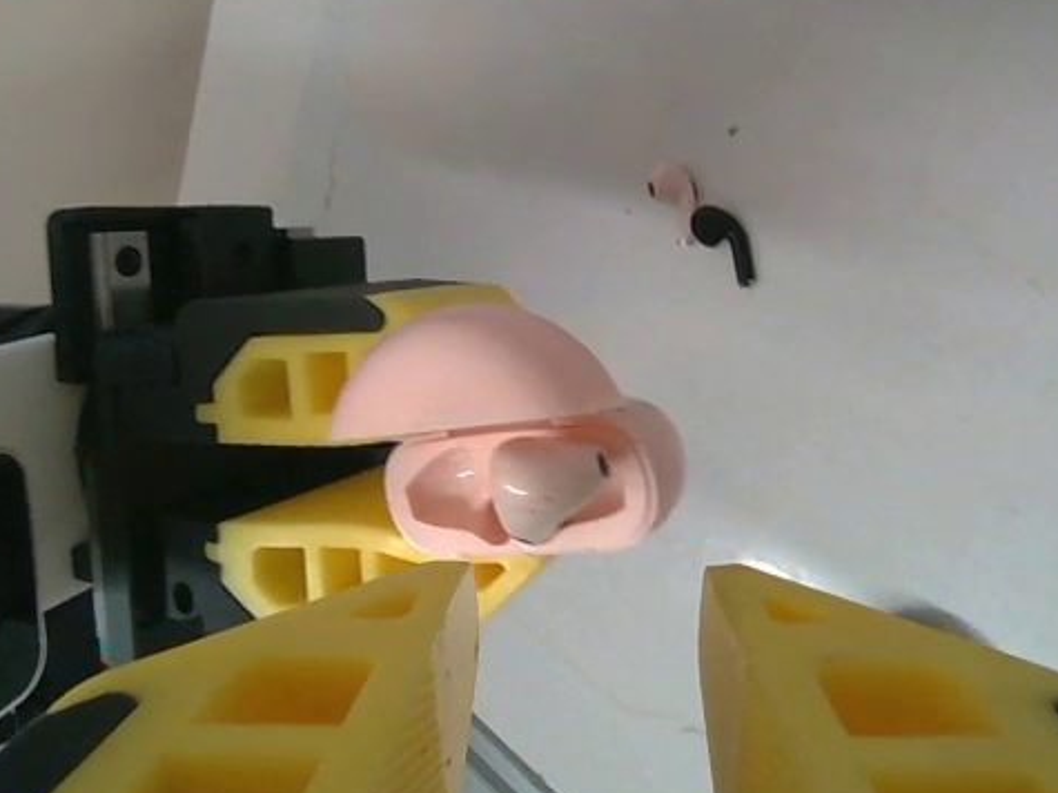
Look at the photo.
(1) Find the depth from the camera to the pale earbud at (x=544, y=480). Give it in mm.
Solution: The distance between the lens and the pale earbud at (x=544, y=480) is 120 mm.
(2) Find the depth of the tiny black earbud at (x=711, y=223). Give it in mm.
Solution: The distance between the lens and the tiny black earbud at (x=711, y=223) is 313 mm.
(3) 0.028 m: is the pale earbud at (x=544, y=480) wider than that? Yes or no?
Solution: no
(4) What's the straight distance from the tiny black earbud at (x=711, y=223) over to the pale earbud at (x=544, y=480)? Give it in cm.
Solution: The distance of the tiny black earbud at (x=711, y=223) from the pale earbud at (x=544, y=480) is about 20.6 cm.
